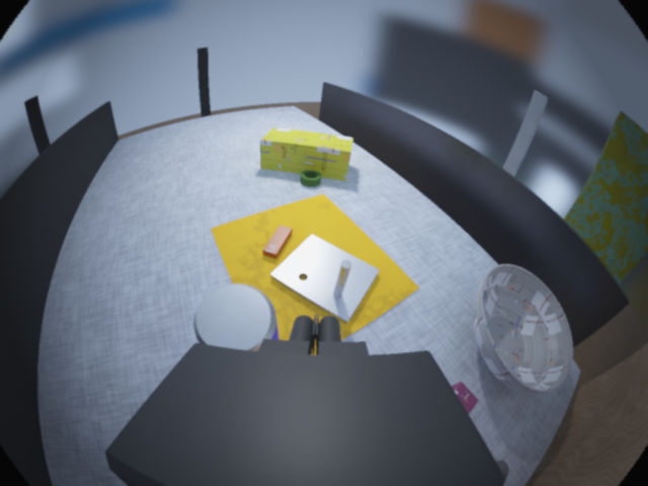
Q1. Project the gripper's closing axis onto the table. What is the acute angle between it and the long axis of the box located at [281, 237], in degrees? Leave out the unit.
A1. 74

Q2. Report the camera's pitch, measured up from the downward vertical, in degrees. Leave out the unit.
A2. 45

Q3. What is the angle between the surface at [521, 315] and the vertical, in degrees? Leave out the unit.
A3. 55

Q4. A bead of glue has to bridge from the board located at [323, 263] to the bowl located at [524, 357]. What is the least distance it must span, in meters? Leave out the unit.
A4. 0.153

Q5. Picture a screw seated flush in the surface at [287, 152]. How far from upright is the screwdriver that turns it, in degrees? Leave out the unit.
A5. 90

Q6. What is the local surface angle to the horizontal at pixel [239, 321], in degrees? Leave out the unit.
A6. 0

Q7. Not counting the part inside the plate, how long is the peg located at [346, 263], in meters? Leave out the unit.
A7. 0.067

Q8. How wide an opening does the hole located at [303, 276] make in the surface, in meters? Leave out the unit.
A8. 0.014

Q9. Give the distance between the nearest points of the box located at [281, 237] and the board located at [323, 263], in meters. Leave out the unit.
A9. 0.016

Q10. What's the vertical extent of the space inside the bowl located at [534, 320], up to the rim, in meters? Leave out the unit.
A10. 0.070

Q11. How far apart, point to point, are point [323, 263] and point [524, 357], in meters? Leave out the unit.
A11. 0.380

